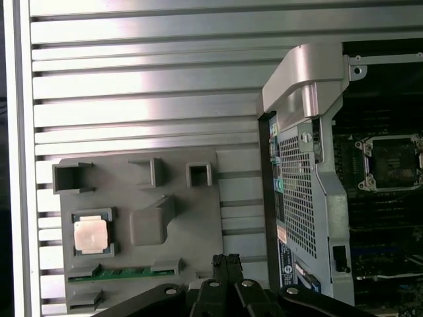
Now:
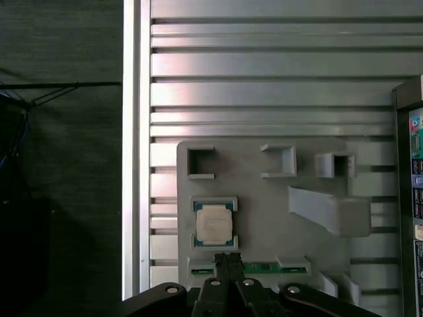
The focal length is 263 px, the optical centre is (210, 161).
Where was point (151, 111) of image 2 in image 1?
[35, 132]
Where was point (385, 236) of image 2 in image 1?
[257, 236]
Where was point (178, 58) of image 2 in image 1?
[58, 80]
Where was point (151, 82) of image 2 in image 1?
[34, 104]
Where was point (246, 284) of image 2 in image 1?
on the gripper
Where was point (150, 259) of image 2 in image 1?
[40, 270]
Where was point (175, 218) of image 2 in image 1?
[60, 230]
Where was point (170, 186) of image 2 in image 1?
[54, 200]
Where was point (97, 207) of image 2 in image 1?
hidden
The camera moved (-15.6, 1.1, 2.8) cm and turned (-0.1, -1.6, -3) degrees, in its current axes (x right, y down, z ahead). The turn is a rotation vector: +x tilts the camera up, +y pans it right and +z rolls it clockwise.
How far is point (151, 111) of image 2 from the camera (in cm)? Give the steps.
In image 1: (35, 132)
Lens distortion: small
With the camera's turn undone = (35, 132) rotated by (0.1, 1.6, 3) degrees = (47, 123)
Disparity in x = 47 - 151 = -104 px
Pixels from centre = 47 - 210 = -163 px
Depth = (focal length × move right - pixels from centre × move ahead) / disparity = (263 × (-15.6) - (-163) × 2.8) / (-104) = (-4102.8 - (-456.4)) / (-104) = -3646.4 / (-104) = 35.1 cm
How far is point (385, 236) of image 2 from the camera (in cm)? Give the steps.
In image 1: (257, 236)
Lens distortion: small
With the camera's turn undone = (257, 236) rotated by (0.1, 1.6, 3) degrees = (261, 238)
Disparity in x = 261 - 385 = -124 px
Pixels from centre = 261 - 210 = 51 px
Depth = (focal length × move right - pixels from centre × move ahead) / disparity = (263 × (-15.6) - 51 × 2.8) / (-124) = (-4102.8 - 142.8) / (-124) = -4245.6 / (-124) = 34.2 cm
